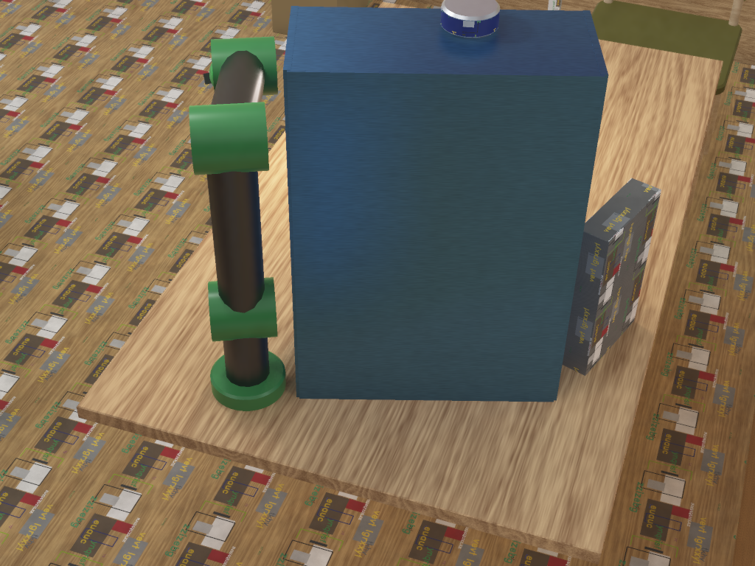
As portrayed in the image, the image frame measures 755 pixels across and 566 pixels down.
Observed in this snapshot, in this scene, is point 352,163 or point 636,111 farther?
point 636,111

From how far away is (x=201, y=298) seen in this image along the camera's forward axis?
2235 millimetres

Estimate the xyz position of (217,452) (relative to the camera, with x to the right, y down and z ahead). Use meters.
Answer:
(-0.265, 0.281, 1.963)

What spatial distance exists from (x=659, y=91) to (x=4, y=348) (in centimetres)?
178.3

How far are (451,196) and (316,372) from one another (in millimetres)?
424

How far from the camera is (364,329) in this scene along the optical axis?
193.4cm

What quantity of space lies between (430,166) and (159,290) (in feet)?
5.562

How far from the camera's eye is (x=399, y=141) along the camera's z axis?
66.91 inches

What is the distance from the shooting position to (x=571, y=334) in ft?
6.756

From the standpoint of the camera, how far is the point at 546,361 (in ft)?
6.493

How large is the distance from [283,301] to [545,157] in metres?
0.701

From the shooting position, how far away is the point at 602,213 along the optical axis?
6.419ft

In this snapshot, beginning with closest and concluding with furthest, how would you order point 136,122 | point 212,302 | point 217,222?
point 217,222, point 212,302, point 136,122

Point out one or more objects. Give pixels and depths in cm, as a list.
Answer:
- box [610, 273]: 196.8 cm

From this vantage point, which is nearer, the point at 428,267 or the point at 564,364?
the point at 428,267

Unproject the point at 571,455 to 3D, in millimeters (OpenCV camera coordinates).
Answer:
(319, 284, 1949)

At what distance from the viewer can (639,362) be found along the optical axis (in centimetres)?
211.9

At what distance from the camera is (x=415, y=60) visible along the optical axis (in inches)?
65.22
